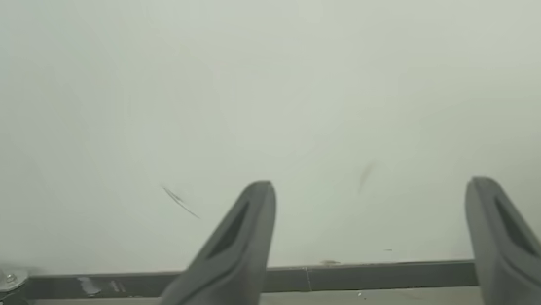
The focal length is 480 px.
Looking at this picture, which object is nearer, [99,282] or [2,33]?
[2,33]

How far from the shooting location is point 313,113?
60.2 centimetres

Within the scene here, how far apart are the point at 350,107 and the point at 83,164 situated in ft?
1.28

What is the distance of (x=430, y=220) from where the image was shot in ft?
2.10

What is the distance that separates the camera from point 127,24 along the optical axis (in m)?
0.60

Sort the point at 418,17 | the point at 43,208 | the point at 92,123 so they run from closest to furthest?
the point at 418,17
the point at 92,123
the point at 43,208

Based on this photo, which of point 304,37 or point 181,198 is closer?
point 304,37

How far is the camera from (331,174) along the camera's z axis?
64.0 centimetres

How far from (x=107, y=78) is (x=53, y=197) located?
0.766 ft

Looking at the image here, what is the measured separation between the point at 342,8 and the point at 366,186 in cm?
23.4

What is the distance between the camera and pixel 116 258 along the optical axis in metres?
0.81

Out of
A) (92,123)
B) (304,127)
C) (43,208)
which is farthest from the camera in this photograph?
(43,208)

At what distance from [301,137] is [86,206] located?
14.00 inches

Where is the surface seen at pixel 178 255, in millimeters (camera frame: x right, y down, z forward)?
(-141, 162, 774)

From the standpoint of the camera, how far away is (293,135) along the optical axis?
624 mm

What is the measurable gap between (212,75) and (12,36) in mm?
255

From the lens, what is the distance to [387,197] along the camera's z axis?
63.7 centimetres

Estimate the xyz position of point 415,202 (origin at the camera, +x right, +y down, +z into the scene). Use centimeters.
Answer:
(19.6, 6.7, 63.0)

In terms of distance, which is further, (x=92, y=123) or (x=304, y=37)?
(x=92, y=123)

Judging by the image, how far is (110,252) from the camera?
803 mm

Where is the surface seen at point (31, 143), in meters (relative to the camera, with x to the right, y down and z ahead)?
(-0.329, -0.011, 0.727)

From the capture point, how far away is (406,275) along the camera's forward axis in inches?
27.09

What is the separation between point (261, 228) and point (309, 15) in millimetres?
476
